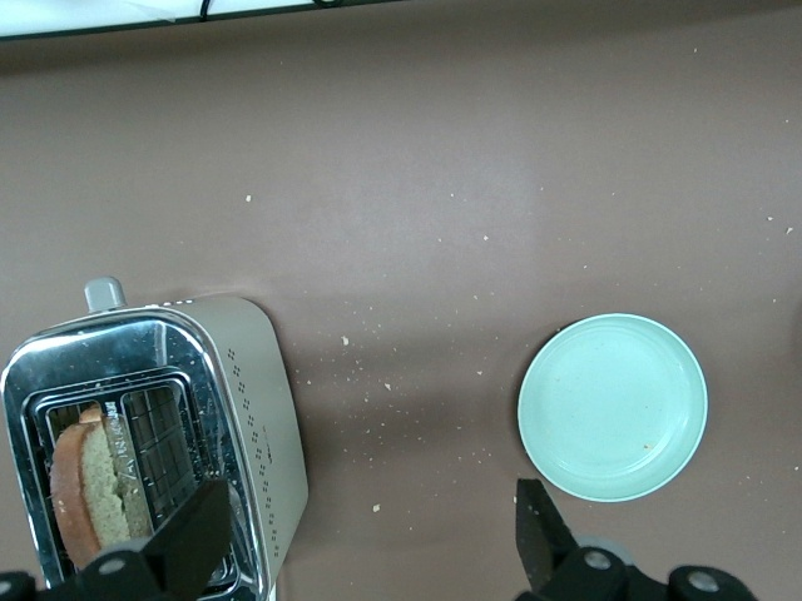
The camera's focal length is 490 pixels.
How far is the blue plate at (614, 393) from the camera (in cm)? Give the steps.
Real size ≈ 19.8 cm
Edges: (519, 408), (706, 408)
Apparent size = 706 - 519 = 187 px
Distance from the camera = focal length · real size / apparent size = 490 · 19.8 / 187 = 51.9 cm
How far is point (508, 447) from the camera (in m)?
0.524
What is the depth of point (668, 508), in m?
0.533
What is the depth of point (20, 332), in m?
0.503
